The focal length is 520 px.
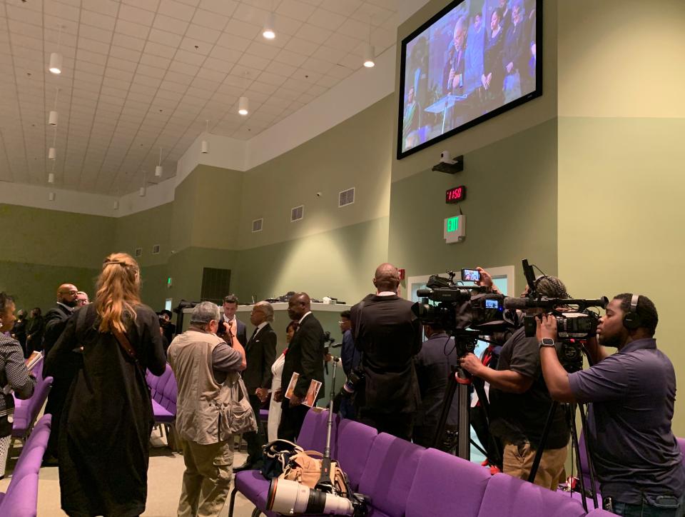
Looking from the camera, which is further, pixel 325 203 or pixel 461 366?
pixel 325 203

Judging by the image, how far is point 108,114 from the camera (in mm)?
11094

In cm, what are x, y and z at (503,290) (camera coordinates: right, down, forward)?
(144, 28, 463)

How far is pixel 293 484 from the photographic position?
238 centimetres

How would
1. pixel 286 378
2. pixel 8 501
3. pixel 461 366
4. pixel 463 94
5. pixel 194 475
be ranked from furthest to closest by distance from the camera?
1. pixel 463 94
2. pixel 286 378
3. pixel 194 475
4. pixel 461 366
5. pixel 8 501

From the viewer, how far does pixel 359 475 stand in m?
2.92

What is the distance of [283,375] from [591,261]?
8.43ft

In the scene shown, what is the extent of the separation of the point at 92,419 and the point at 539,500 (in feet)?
6.22

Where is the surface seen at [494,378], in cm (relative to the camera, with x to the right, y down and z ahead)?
(68, 53, 231)

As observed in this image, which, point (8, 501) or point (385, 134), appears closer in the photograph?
point (8, 501)

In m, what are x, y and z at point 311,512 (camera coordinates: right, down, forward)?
(-0.14, 1.15, 2.34)

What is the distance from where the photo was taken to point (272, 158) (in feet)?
36.6

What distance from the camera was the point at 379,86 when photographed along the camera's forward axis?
8.01 m

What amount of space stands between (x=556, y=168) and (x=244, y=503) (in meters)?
3.60

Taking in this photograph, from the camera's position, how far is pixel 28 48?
834cm

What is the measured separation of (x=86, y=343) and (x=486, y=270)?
3.43m

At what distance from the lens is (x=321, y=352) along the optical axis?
4.02 metres

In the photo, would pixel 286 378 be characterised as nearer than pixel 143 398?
No

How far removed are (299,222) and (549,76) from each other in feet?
20.2

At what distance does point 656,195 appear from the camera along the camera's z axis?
4074 millimetres

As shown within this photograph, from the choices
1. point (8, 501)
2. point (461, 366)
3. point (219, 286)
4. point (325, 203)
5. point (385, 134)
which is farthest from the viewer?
point (219, 286)

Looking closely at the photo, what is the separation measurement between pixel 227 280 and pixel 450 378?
10.2 meters

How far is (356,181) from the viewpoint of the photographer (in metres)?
8.33
